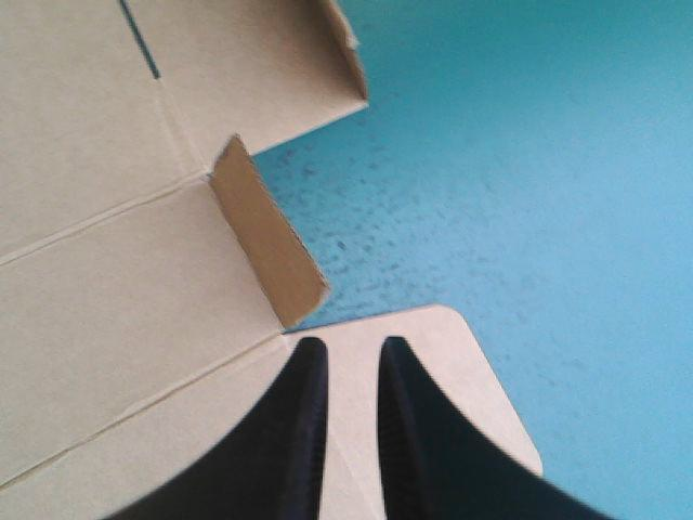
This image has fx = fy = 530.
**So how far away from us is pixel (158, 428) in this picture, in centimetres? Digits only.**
27.2

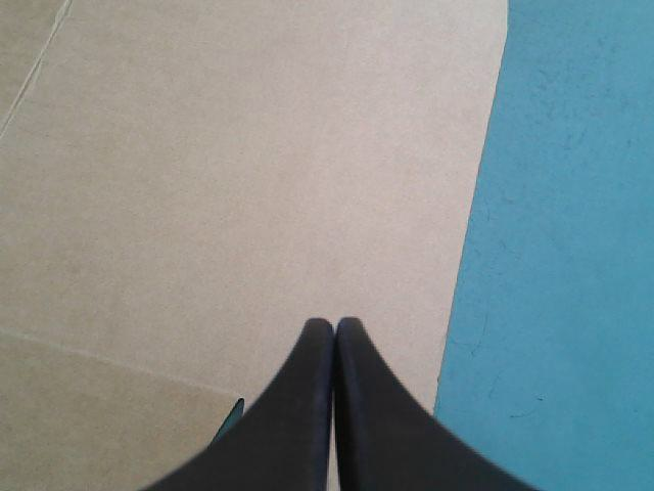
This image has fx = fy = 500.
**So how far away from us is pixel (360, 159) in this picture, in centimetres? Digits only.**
31.5

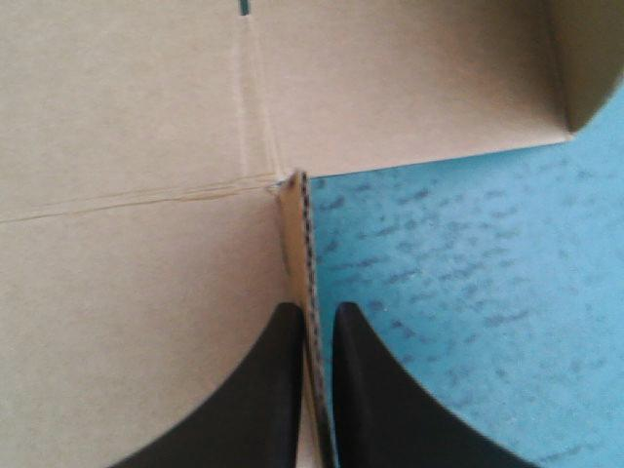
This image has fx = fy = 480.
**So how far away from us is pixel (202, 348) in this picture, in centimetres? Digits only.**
16.5

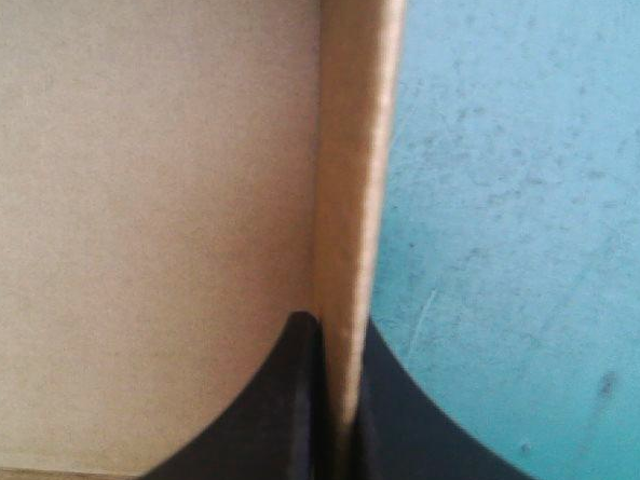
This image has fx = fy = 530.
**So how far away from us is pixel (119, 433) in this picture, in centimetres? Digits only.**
19.2

